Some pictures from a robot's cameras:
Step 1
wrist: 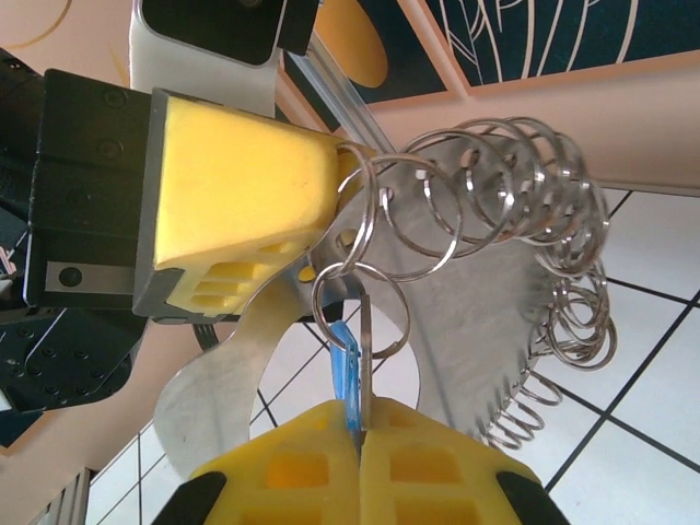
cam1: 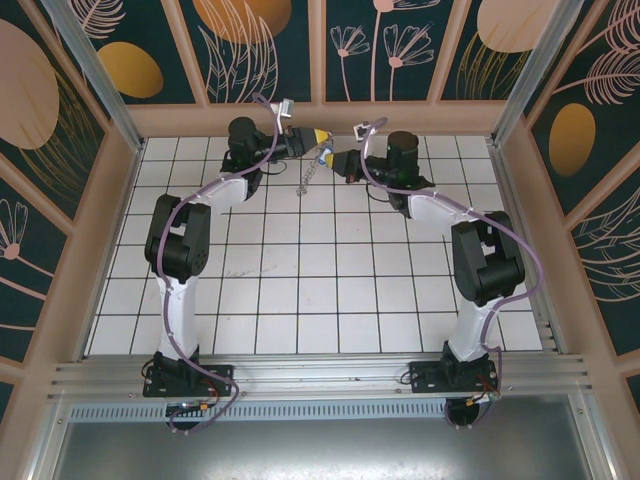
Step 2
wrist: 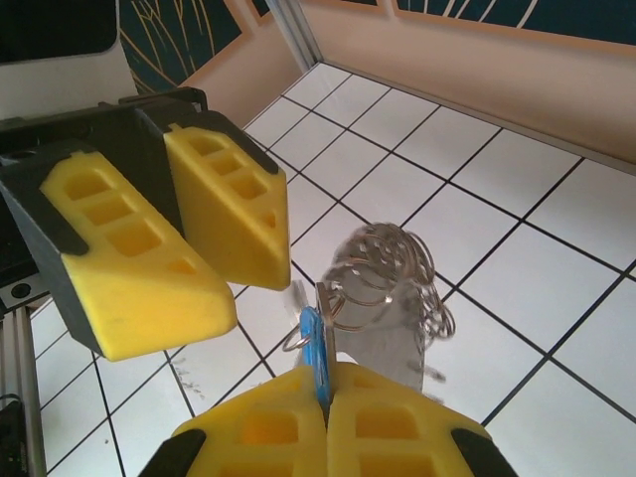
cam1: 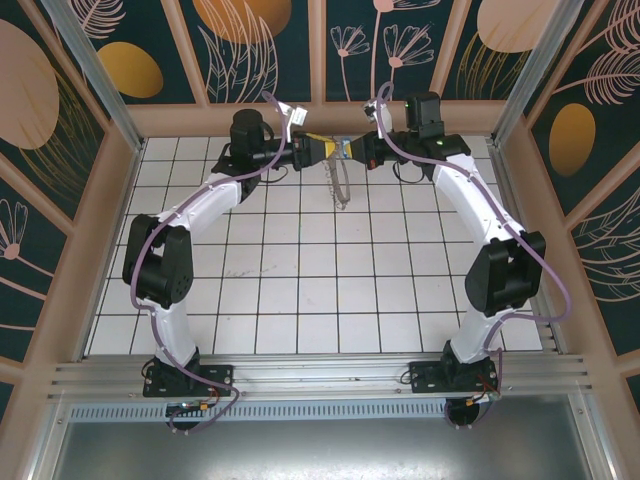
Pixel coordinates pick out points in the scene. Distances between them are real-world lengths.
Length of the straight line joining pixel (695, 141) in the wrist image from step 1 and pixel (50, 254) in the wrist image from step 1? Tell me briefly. Close to 43.4 centimetres.
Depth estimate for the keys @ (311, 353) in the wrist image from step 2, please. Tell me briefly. 8.1 centimetres.
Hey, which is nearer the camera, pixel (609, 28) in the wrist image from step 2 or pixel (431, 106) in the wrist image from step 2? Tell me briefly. Pixel (609, 28) in the wrist image from step 2 is closer.
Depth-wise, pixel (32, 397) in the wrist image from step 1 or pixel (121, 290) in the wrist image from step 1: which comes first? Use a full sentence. Pixel (121, 290) in the wrist image from step 1 is nearer the lens.
